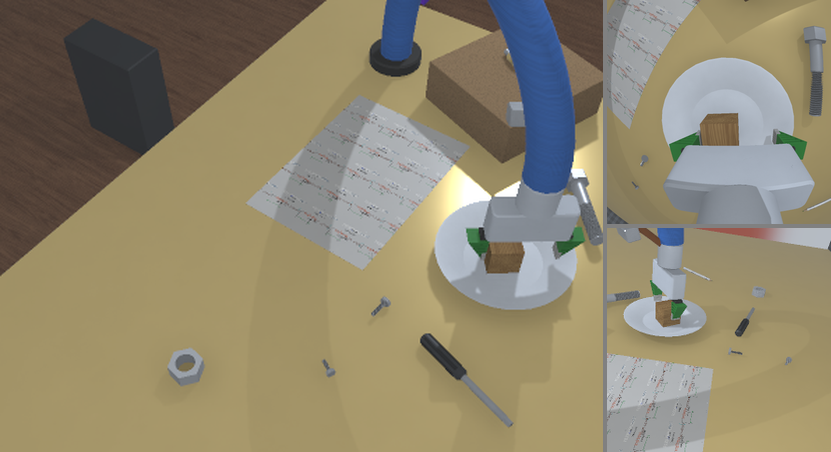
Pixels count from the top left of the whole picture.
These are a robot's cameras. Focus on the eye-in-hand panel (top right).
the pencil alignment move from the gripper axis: 9.1 inches to the right, then 8.5 inches down
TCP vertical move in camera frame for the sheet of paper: Up
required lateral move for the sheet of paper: Left
